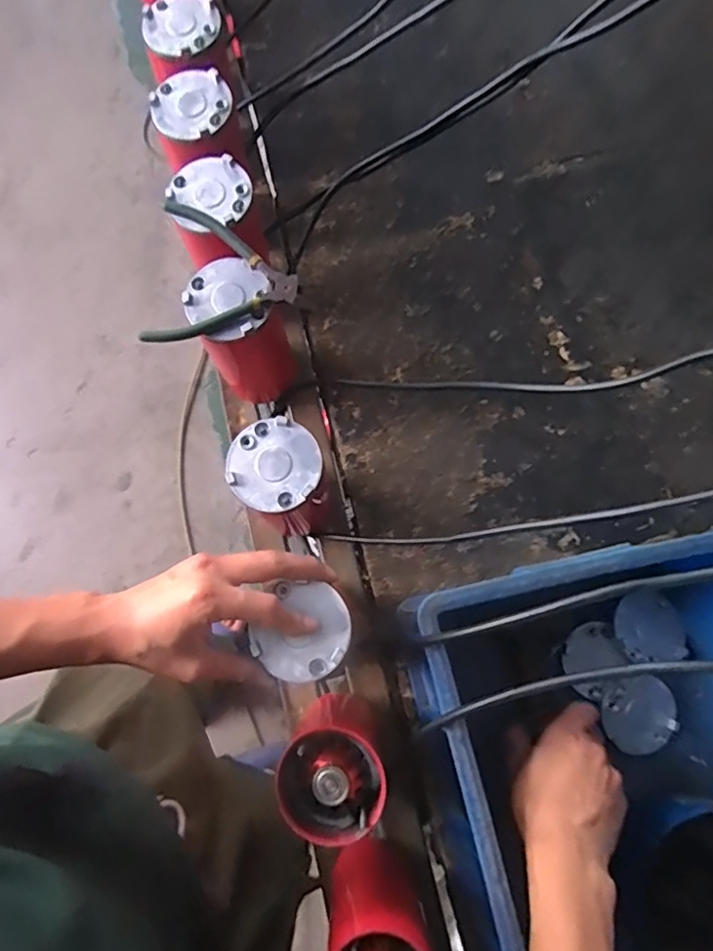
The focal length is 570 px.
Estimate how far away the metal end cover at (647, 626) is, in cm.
56.3
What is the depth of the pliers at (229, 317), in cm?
48.2
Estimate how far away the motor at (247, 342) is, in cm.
56.4
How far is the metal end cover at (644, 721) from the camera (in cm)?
54.4
